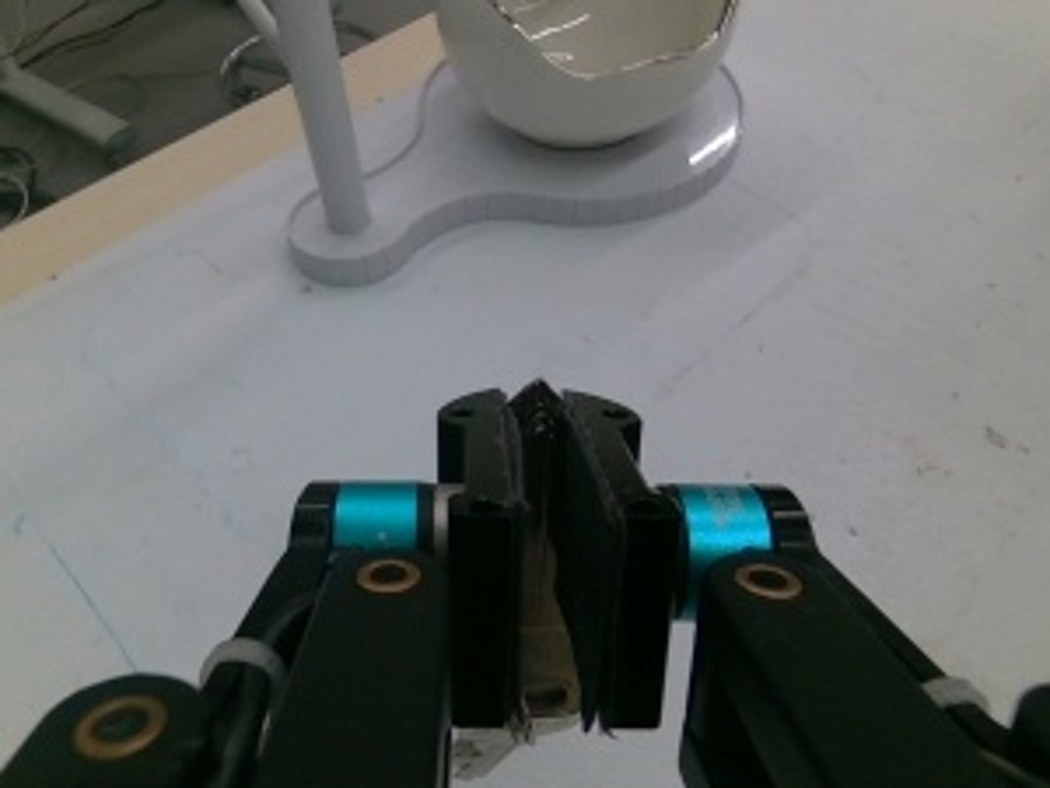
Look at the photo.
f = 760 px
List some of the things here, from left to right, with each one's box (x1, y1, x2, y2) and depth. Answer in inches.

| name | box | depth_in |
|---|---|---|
| white stand | [287, 67, 742, 287] | 14.4 |
| white ceramic bowl | [438, 0, 735, 147] | 12.2 |

